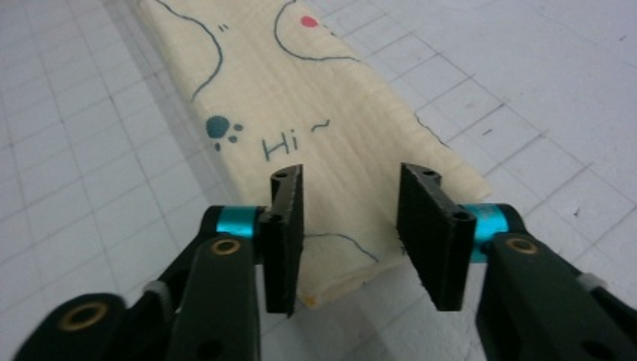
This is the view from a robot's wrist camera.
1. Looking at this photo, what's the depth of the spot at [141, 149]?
Close to 14.2 cm.
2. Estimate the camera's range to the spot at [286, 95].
About 13.6 cm.
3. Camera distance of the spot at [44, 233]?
Somewhere near 12.7 cm.
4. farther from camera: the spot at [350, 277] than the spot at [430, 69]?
No
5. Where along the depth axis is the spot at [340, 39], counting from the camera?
About 15.4 cm from the camera.
